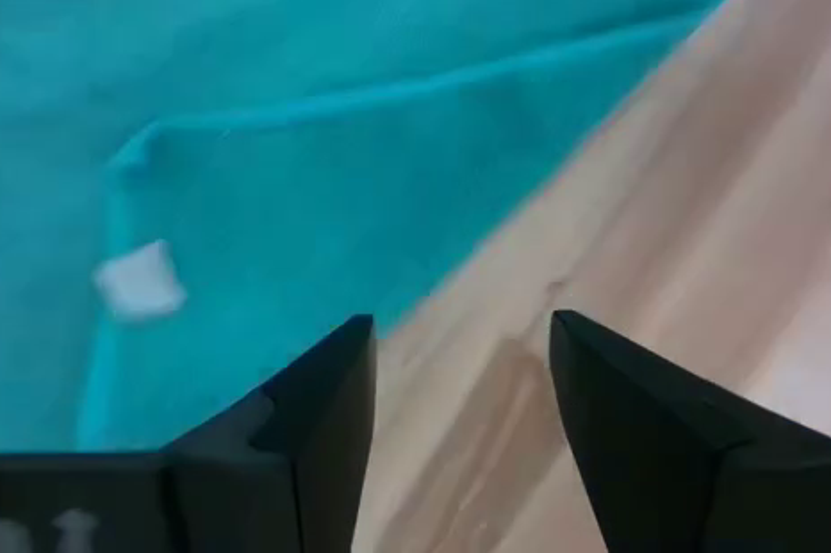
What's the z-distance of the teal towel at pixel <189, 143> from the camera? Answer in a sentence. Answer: The teal towel at pixel <189, 143> sits about 7.7 in away.
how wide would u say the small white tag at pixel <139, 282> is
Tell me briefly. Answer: Around 1.0 in, I'd say.
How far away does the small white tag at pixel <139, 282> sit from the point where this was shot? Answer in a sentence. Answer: The small white tag at pixel <139, 282> sits about 7.4 in away.
